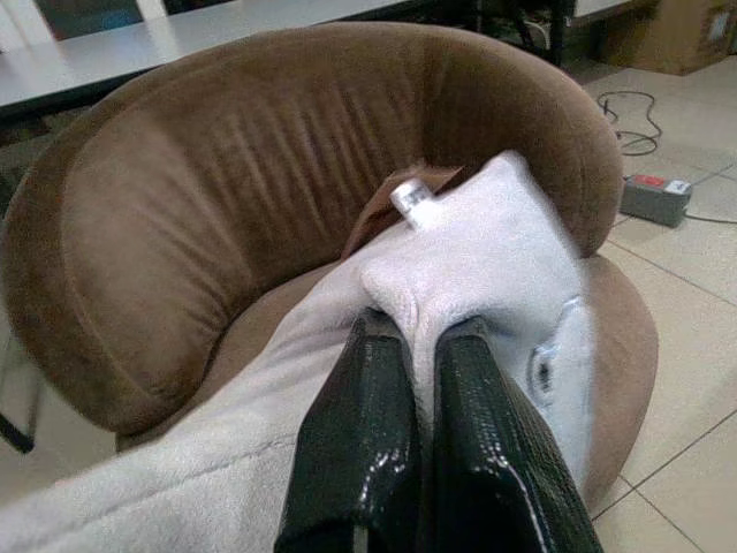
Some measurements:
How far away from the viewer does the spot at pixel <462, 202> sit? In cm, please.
14.0 cm.
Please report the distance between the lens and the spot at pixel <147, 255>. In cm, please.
62.5 cm.
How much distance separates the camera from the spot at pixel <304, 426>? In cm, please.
6.6 cm.
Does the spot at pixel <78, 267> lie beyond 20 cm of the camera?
Yes.
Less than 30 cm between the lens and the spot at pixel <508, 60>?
No.
